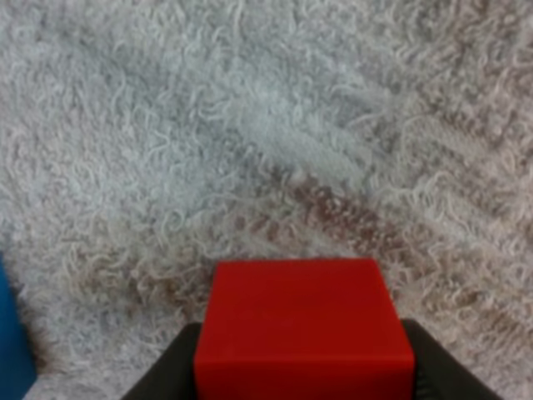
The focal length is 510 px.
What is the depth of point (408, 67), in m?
0.101
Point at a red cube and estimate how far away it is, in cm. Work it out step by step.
Position in the image: (301, 320)
Endpoints: (201, 329), (403, 329)
Apparent size = 403 − 201 = 202 px
Physical size ≈ 3.5 cm
Distance = focal length × physical size / apparent size = 510 × 3.5 / 202 = 8.8 cm
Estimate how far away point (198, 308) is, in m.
0.128
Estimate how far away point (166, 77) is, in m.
0.104
